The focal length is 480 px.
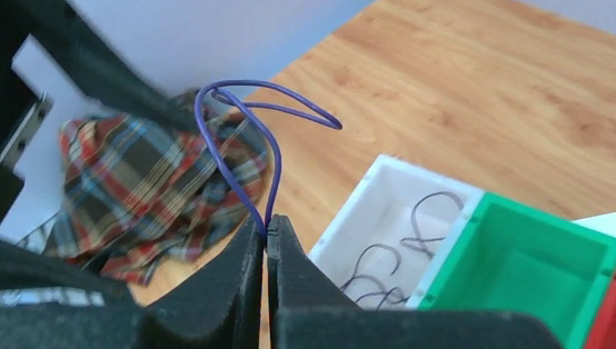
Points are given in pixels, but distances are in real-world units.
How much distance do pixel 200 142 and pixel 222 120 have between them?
80 millimetres

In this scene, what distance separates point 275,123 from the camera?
731 millimetres

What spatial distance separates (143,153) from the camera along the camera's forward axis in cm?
60.0

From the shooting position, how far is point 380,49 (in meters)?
0.76

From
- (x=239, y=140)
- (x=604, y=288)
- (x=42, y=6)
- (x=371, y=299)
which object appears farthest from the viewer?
(x=239, y=140)

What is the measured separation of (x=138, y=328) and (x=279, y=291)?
0.179 ft

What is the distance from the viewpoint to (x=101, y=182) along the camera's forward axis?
60.5cm

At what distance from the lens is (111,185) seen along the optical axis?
23.77 inches

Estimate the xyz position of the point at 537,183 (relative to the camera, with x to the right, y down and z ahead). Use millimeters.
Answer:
(259, 10, 549)

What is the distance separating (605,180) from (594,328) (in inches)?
8.33

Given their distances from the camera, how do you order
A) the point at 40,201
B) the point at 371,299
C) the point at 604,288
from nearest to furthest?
the point at 604,288
the point at 371,299
the point at 40,201

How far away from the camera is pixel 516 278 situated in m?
0.49

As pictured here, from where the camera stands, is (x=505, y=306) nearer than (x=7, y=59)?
No

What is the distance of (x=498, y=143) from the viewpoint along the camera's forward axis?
1.953ft

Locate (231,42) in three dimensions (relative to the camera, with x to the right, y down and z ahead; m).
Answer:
(-0.123, -0.212, 0.760)

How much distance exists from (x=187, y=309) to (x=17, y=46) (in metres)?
0.20

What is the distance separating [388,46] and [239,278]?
0.72 meters

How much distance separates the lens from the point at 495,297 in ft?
1.59

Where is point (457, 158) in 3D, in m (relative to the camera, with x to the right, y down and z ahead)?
(0.185, -0.020, 0.599)

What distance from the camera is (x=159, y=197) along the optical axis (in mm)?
602

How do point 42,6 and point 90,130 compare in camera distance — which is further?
point 90,130

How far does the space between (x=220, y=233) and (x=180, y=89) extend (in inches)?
10.37

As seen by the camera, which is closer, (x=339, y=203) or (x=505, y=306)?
(x=505, y=306)
